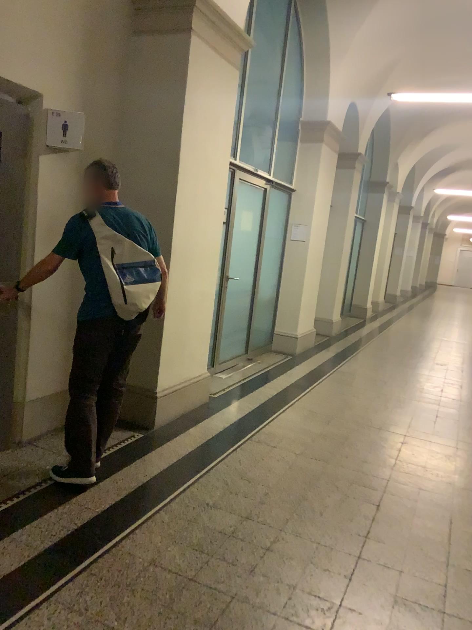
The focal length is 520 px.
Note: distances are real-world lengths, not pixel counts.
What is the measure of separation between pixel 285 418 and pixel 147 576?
2328 millimetres

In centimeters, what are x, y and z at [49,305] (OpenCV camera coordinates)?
(-122, -2, 343)

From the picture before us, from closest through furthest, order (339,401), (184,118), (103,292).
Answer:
(103,292)
(184,118)
(339,401)

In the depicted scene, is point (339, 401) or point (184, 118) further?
point (339, 401)

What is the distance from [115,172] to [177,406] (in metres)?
1.94

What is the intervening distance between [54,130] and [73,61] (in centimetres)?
48

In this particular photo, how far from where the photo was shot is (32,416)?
11.3ft

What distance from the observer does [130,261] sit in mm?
2936

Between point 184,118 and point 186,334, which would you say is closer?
point 184,118

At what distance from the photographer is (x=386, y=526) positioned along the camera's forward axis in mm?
2834

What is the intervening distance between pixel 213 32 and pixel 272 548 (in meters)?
3.41

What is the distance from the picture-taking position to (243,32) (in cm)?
404

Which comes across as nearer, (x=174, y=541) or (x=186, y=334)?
(x=174, y=541)

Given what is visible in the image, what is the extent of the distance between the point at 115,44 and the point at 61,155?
960 millimetres

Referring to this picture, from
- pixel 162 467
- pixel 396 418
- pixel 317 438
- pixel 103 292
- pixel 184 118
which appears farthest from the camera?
pixel 396 418

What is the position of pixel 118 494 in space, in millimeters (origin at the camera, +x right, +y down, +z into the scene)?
(-632, 1006, 2820)

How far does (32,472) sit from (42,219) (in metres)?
1.51

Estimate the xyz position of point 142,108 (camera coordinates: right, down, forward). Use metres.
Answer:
(-0.66, -1.43, 3.74)

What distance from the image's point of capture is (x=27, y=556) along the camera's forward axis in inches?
88.5

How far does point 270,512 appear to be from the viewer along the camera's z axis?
9.36ft

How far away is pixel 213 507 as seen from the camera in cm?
284

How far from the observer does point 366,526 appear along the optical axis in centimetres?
281

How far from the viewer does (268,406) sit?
466 cm
